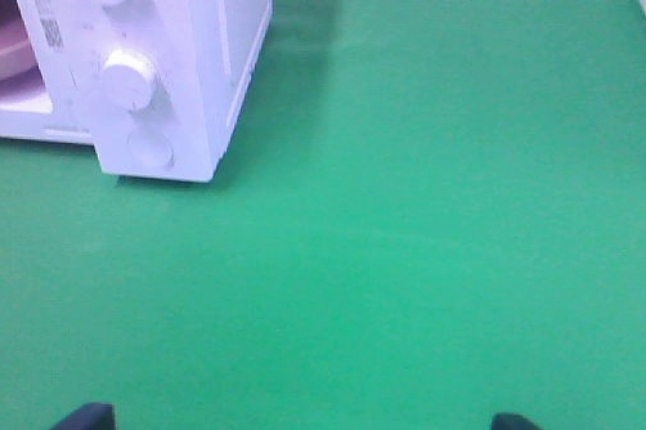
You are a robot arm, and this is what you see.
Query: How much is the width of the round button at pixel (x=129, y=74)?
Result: 0.036 meters.
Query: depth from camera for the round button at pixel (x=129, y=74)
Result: 0.438 meters.
